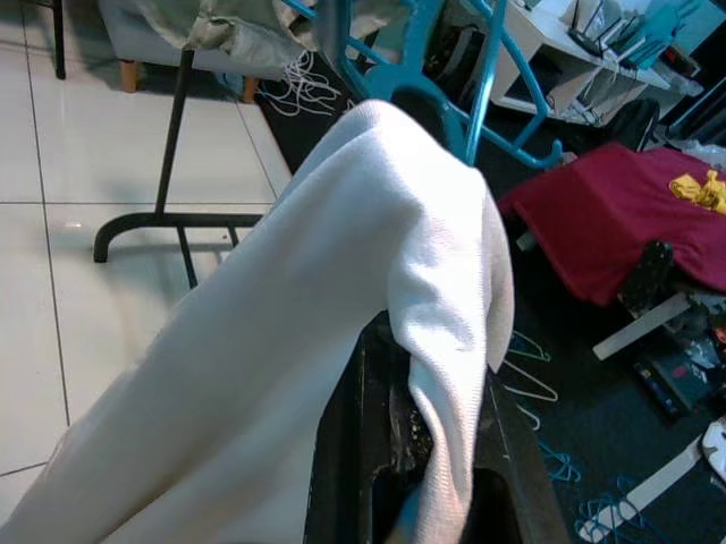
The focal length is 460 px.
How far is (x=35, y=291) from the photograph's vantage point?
0.893 metres

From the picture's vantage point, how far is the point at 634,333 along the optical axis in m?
1.328

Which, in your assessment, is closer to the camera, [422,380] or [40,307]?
[422,380]

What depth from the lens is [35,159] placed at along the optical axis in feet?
3.433

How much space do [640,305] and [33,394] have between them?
1.302 meters

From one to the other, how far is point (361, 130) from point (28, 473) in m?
0.922

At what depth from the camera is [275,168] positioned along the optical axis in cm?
134.8

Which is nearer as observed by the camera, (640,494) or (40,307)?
(40,307)

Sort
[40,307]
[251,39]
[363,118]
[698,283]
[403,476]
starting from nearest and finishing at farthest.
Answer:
[403,476]
[363,118]
[251,39]
[40,307]
[698,283]

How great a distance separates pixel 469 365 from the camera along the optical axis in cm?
6.7

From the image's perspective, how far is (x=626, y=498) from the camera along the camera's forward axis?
112.9 centimetres

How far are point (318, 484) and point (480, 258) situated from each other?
43mm

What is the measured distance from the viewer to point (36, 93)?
1.154 metres

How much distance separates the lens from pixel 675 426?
136.4 cm

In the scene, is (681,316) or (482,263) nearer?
(482,263)

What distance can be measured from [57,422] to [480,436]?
37.44 inches

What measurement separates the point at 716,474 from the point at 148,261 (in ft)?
5.321

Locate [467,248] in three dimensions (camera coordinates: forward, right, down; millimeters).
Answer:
(75, 17, -3)

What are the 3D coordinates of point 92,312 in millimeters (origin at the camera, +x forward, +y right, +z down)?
(912, -541, 88)

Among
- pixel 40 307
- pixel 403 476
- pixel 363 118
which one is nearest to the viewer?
pixel 403 476

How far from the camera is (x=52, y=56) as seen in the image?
125.2 cm

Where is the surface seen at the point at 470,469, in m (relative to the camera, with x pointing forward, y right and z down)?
(0.064, 0.015, 0.028)
